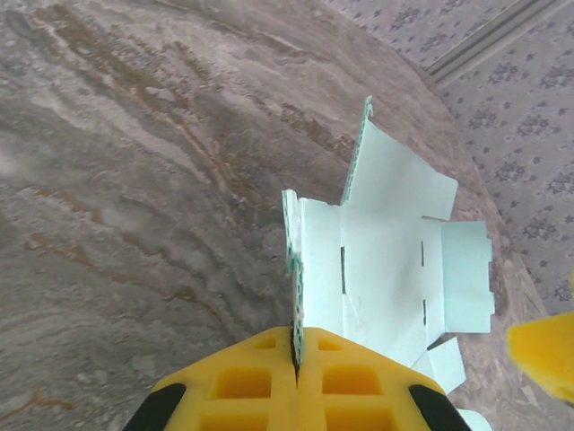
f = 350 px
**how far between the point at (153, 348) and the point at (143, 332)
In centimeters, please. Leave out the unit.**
0.8

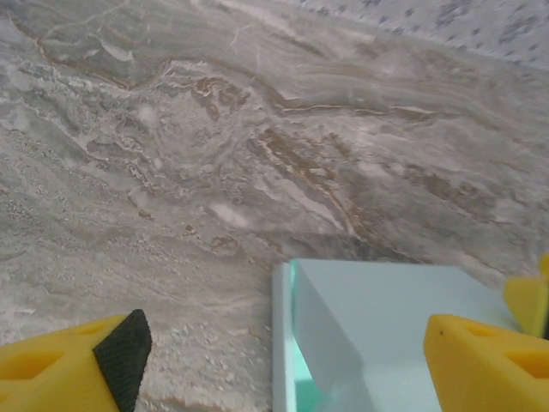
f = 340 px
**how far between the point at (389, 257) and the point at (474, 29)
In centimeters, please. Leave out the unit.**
38.8

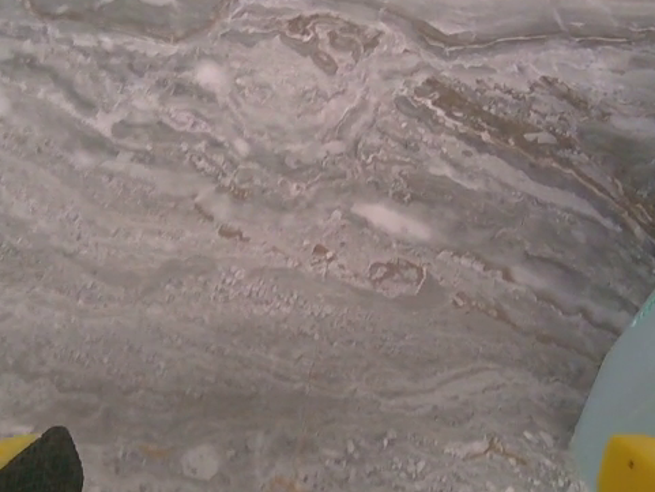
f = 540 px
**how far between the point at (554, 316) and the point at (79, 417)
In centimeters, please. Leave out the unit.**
16.7

